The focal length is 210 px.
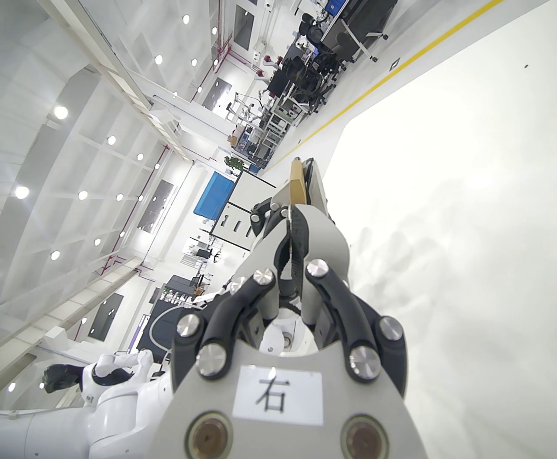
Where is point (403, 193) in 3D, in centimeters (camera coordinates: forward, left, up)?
(29.4, -16.7, 3.6)

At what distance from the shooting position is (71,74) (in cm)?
268.9

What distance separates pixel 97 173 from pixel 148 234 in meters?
1.936

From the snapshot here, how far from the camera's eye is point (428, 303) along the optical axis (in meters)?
0.205

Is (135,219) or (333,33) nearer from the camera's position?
(333,33)

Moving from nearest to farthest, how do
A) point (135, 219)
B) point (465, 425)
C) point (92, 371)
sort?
point (465, 425), point (92, 371), point (135, 219)

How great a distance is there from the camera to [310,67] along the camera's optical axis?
3446 mm

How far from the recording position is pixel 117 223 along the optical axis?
495.4 cm

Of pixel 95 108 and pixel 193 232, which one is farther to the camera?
pixel 193 232

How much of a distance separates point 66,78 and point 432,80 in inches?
174.06

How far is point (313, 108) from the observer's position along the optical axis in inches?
148.40

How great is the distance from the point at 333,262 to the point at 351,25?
3058 mm

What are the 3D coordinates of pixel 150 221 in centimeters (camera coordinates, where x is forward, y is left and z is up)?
(532.1, 346.3, -6.9)

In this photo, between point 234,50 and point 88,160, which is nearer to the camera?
point 88,160

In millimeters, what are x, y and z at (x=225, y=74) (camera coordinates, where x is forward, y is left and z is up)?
(5417, 1559, 3796)

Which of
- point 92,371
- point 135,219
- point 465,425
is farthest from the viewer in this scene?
point 135,219

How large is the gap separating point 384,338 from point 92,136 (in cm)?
497.8

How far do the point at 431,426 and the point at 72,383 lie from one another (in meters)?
1.843

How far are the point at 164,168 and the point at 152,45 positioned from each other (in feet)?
8.914

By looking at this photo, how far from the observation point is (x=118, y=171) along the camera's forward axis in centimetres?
433.8

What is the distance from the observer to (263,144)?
4873 millimetres

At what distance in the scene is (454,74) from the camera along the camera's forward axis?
0.945 ft

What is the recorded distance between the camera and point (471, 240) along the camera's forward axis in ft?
0.631
